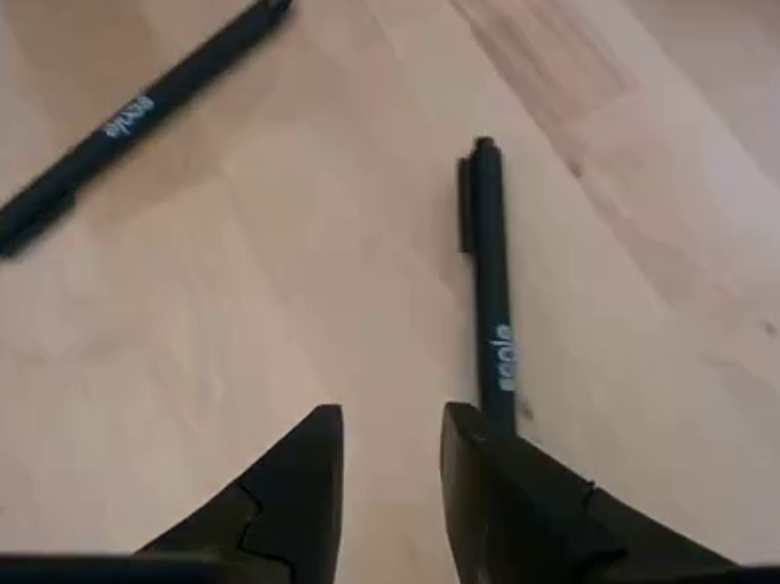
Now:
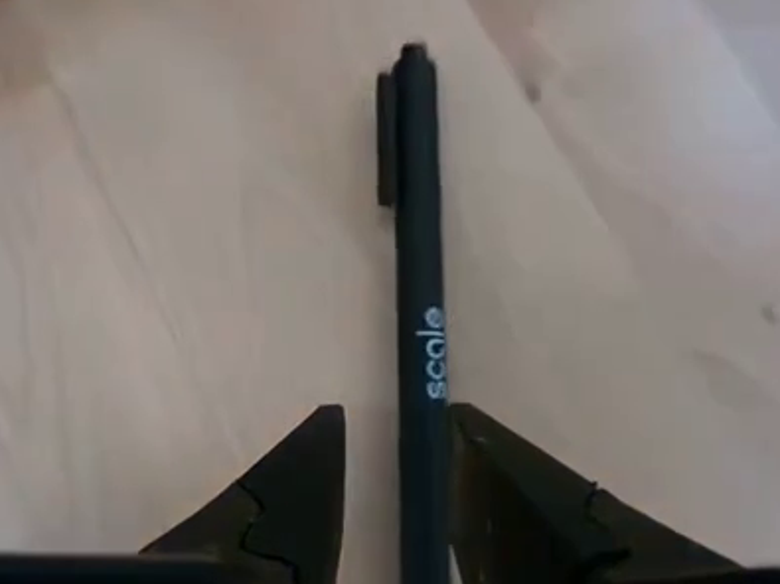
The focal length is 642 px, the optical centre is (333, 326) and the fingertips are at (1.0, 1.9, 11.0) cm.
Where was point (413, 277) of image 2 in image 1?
[486, 300]
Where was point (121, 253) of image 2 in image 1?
[270, 293]
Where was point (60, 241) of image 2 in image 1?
[226, 284]
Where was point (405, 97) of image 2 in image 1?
[478, 174]
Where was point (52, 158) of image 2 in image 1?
[220, 227]
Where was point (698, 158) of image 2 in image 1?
[711, 215]
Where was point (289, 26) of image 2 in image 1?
[391, 131]
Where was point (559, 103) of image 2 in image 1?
[598, 178]
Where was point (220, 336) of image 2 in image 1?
[343, 353]
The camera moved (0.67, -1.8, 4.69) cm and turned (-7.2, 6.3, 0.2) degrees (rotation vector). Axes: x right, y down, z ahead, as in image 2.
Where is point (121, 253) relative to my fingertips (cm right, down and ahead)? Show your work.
In image 1: (270, 293)
Lens distortion: small
Without the rotation = (270, 293) rotated by (7.2, -6.3, -0.2) degrees = (196, 210)
Disparity in x = 196 - 121 = 75 px
Pixels from centre = 196 - 333 = -137 px
Depth = (focal length * move right - pixels from centre * move ahead) / disparity = (642 * 0.67 - (-137) * 4.69) / 75 = (430.14 - (-642.53)) / 75 = 1072.67 / 75 = 14.3 cm
Right of the camera = (x - centre x) * depth / focal length = (121 - 333) * 14.3 / 642 = -4.7 cm
Down from the camera = (y - centre y) * depth / focal length = (253 - 326) * 14.3 / 642 = -1.6 cm
Offset = (right, down, depth) - fingertips = (-4.7, -1.6, 14.3) - (1.0, 1.9, 11.0) = (-5.7, -3.5, 3.3) cm
Is that point where the fingertips would close? no
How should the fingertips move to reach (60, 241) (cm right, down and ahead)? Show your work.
In image 1: (226, 284)
Lens distortion: small
Without the rotation = (226, 284) rotated by (7.2, -6.3, -0.2) degrees = (149, 200)
Disparity in x = 149 - 60 = 89 px
Pixels from centre = 149 - 333 = -184 px
Depth = (focal length * move right - pixels from centre * move ahead) / disparity = (642 * 0.67 - (-184) * 4.69) / 89 = (430.14 - (-862.96)) / 89 = 1293.1 / 89 = 14.5 cm
Right of the camera = (x - centre x) * depth / focal length = (60 - 333) * 14.5 / 642 = -6.2 cm
Down from the camera = (y - centre y) * depth / focal length = (241 - 326) * 14.5 / 642 = -1.9 cm
Offset = (right, down, depth) - fingertips = (-6.2, -1.9, 14.5) - (1.0, 1.9, 11.0) = (-7.2, -3.8, 3.5) cm
Is that point where the fingertips would close? no
